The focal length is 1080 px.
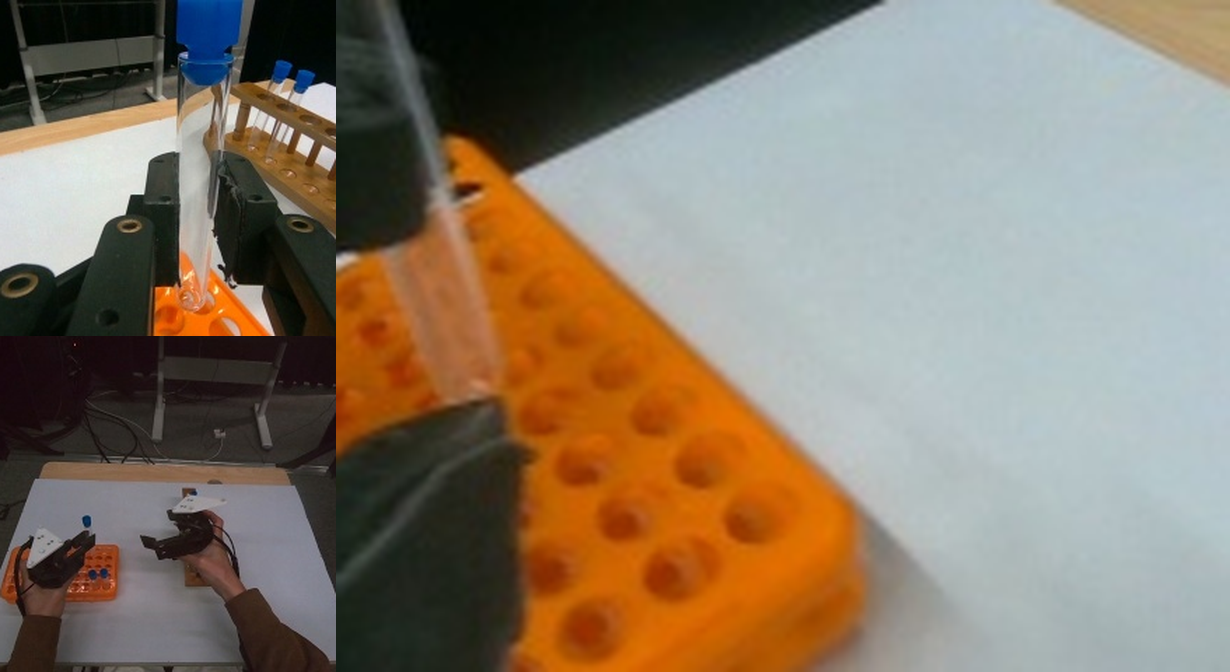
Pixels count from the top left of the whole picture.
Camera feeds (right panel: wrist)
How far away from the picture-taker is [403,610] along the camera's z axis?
0.074m

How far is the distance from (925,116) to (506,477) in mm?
381

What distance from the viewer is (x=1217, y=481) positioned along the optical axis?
11.35 inches

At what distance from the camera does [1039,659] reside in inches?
10.28

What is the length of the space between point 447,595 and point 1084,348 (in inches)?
11.16

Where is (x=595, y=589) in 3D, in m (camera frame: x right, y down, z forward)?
(-0.041, 0.057, 0.242)

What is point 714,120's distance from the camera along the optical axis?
472 millimetres

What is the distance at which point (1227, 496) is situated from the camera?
11.19 inches

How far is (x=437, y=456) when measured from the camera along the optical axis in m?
0.082

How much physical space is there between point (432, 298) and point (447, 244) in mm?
11

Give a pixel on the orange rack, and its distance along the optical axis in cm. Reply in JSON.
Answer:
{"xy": [654, 492], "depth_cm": 26.1}

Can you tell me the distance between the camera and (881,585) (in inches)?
11.28

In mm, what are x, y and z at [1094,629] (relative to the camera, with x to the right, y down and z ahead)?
(79, 75, 264)

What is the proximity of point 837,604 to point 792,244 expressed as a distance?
17.5 cm

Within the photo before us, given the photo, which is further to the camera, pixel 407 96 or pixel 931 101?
pixel 931 101

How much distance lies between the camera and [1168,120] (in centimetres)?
41.4

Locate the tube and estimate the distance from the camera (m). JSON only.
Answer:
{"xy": [441, 304], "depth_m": 0.198}

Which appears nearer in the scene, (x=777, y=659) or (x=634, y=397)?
(x=777, y=659)

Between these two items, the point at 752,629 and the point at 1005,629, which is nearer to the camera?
the point at 752,629
